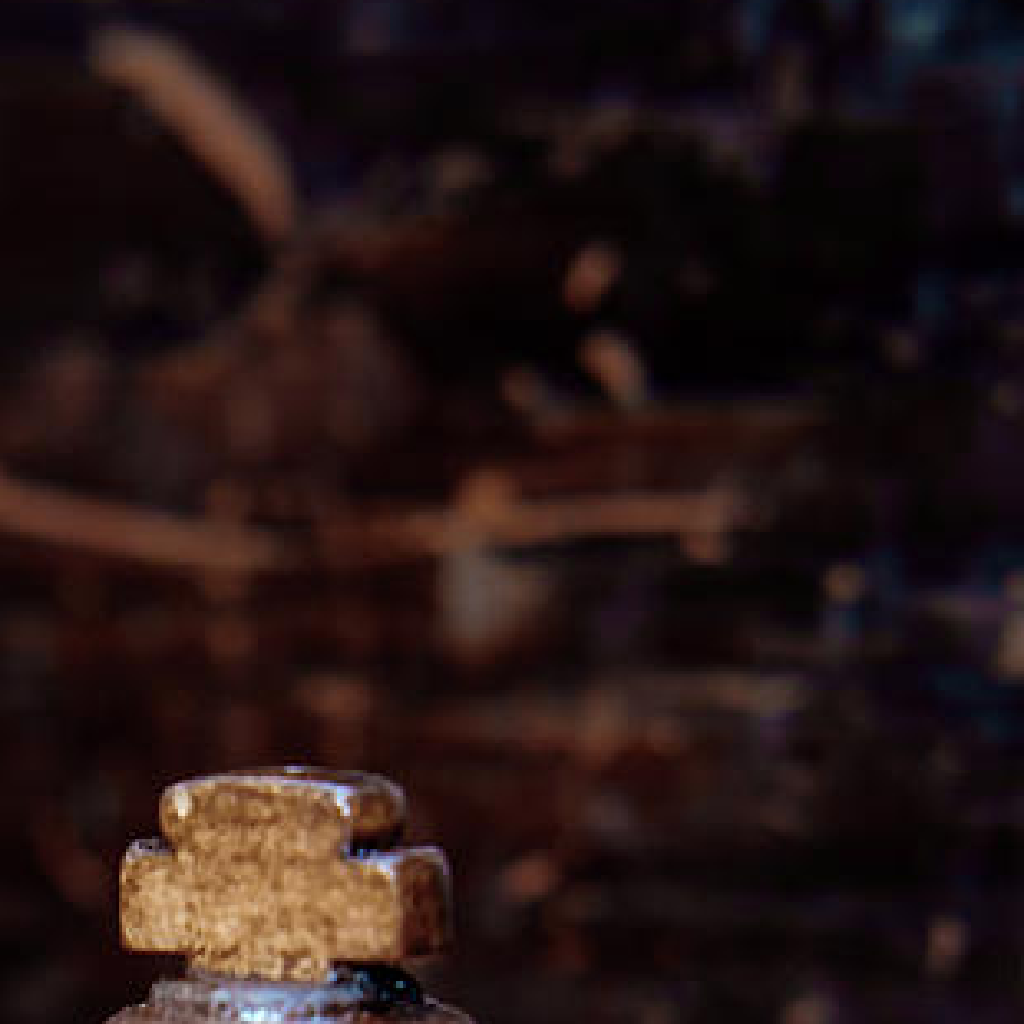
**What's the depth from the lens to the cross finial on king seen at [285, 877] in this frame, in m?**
It's roughly 0.234 m from the lens.

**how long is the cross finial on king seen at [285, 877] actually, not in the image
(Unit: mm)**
Probably 15 mm.

